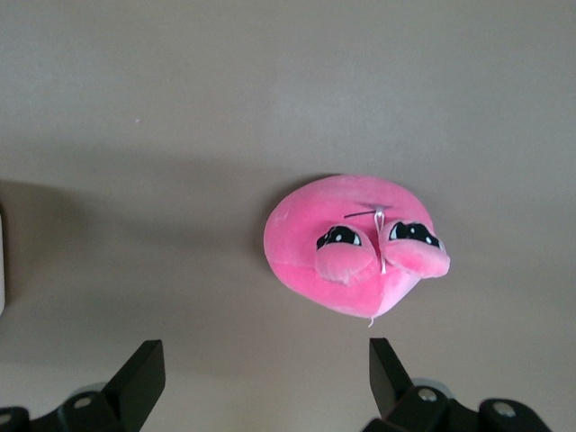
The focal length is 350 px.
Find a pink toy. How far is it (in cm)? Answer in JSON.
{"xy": [351, 240], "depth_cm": 28.3}
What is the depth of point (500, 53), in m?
0.414
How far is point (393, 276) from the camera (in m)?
0.320
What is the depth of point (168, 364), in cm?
49.3
